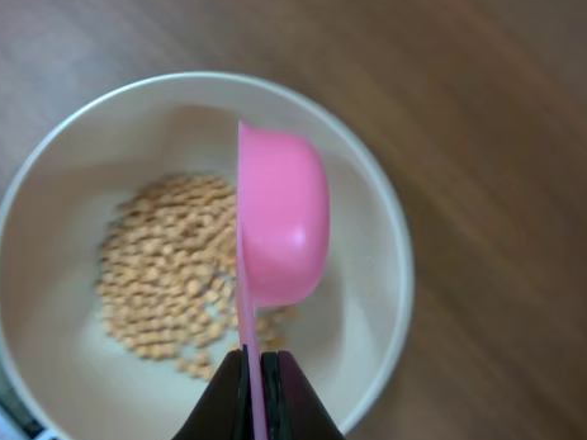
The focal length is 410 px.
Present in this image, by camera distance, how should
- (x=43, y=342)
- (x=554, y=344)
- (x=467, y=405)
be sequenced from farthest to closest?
(x=554, y=344)
(x=467, y=405)
(x=43, y=342)

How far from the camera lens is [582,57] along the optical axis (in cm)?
38.2

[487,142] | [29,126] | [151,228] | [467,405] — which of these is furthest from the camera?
[487,142]

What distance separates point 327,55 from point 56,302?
258 mm

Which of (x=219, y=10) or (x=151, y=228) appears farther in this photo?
(x=219, y=10)

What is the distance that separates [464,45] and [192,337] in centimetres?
32.3

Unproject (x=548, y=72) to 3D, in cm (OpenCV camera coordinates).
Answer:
(22.0, -12.7, 37.2)

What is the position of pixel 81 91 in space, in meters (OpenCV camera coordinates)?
(-0.144, -0.087, 0.269)

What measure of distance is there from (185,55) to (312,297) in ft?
0.65

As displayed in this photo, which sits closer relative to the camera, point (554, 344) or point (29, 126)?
point (29, 126)

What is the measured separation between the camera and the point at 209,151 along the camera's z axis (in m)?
0.22

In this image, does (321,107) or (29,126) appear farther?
(321,107)

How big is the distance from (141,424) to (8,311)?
72 mm

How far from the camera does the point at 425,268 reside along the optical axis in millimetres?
299

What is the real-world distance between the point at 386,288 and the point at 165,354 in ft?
0.37

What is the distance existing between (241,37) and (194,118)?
0.453ft

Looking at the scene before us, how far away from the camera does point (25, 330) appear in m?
0.15

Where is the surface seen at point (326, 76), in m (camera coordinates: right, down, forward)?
(0.025, -0.110, 0.318)

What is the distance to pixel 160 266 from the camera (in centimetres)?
20.1

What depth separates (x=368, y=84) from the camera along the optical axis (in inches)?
12.80

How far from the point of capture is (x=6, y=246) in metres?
0.15

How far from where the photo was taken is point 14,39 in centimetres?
26.6

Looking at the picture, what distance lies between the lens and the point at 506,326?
30.3 cm
